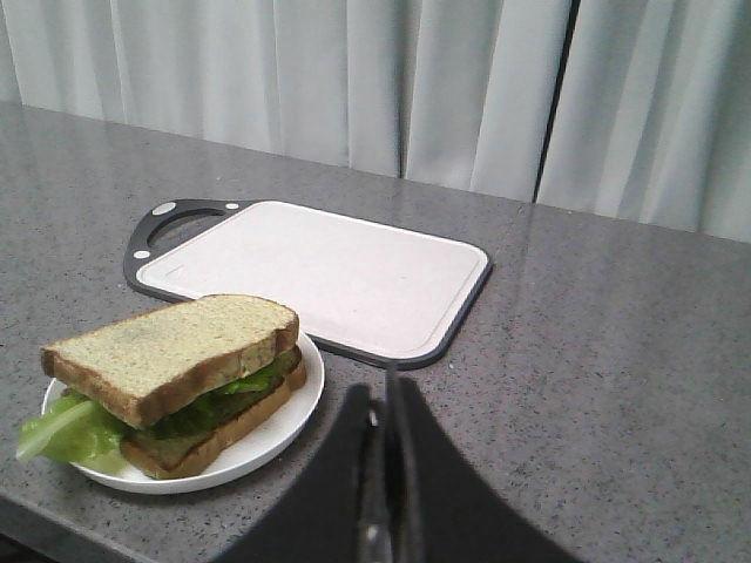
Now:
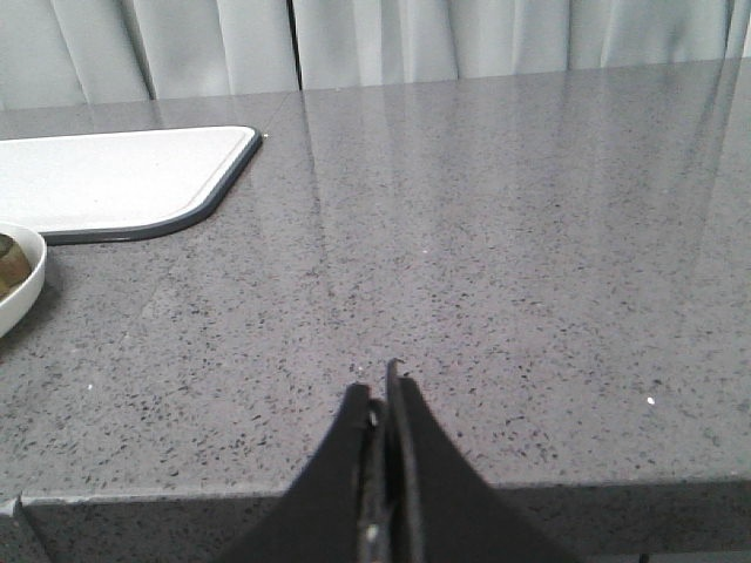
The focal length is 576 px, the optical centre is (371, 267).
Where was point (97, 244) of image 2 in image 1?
[352, 361]
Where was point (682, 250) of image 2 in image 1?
out of view
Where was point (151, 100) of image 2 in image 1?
[400, 178]
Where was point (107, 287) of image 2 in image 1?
hidden
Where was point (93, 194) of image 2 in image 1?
[352, 300]
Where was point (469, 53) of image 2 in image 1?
[719, 210]
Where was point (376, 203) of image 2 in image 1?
[589, 397]
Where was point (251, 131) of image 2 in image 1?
[485, 258]
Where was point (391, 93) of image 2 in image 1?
[623, 233]
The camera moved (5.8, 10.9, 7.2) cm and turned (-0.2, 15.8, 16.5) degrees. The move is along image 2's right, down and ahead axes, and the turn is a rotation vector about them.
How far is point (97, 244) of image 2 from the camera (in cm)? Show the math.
In image 1: (352, 361)
Lens distortion: small
With the camera's turn undone = (352, 361) rotated by (0.2, -15.8, -16.5) degrees = (219, 388)
Shift in y = 388 − 244 = 144 px
Pixels from centre = 388 − 267 = 121 px
Depth = (focal length × move down − pixels from centre × move ahead) / shift = (576 × 10.9 − 121 × 7.2) / 144 = (6278.4 − 871.2) / 144 = 5407.2 / 144 = 37.5 cm
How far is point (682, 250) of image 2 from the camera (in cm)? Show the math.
In image 1: out of view, so can't triangulate
Estimated depth ≈ 31.4 cm
